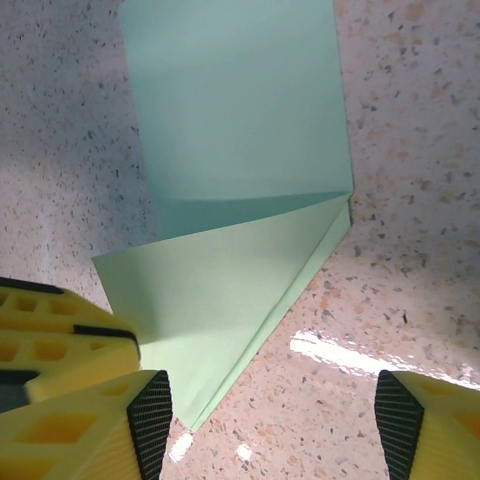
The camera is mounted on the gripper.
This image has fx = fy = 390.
How far does the mint paper plane at x=236, y=79 sit from the gripper fingertips? I need it in centimetres. It measures 10.1 centimetres.
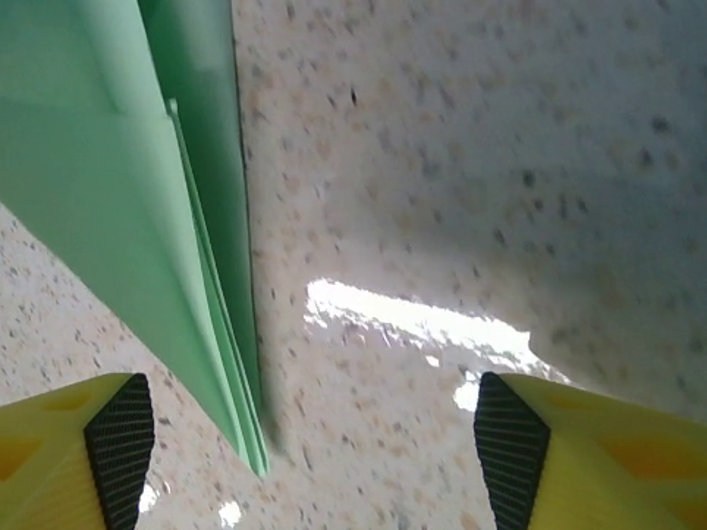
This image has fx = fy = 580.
How far does the mint paper plane at x=79, y=90 sit from the gripper fingertips? I need it in centimetres. It measures 10.4 centimetres.
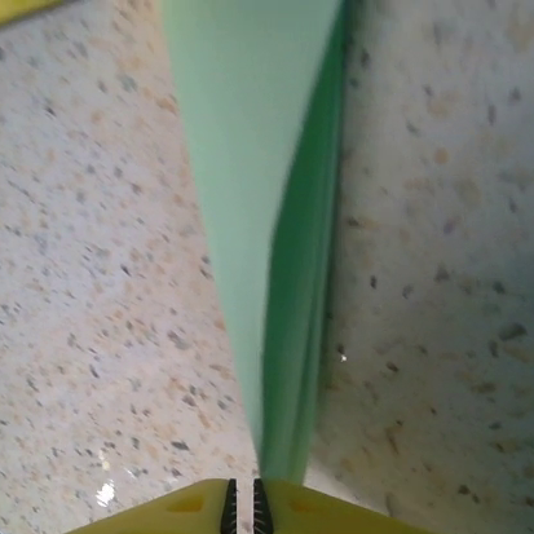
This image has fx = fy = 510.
How far does the mint paper plane at x=255, y=64 sit from the gripper fingertips? I need it in centimetres. It measures 7.7 centimetres.
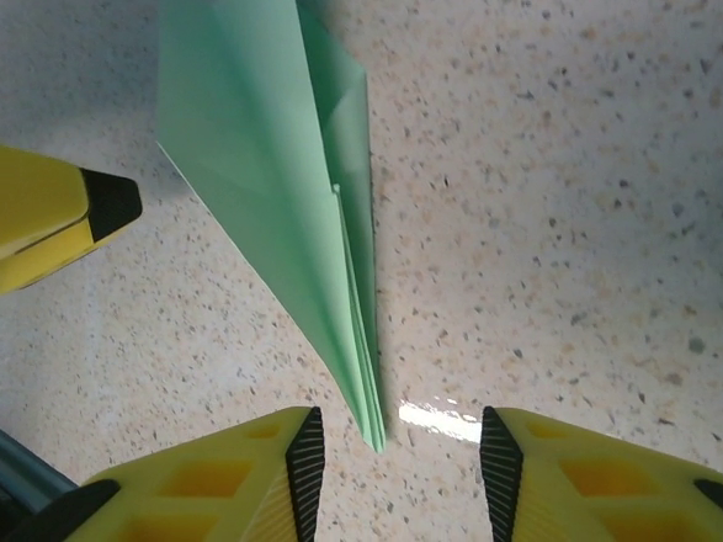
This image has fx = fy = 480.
How far does the mint paper plane at x=264, y=128 sit from the gripper fingertips? I need it in centimetres. It measures 13.3 centimetres.
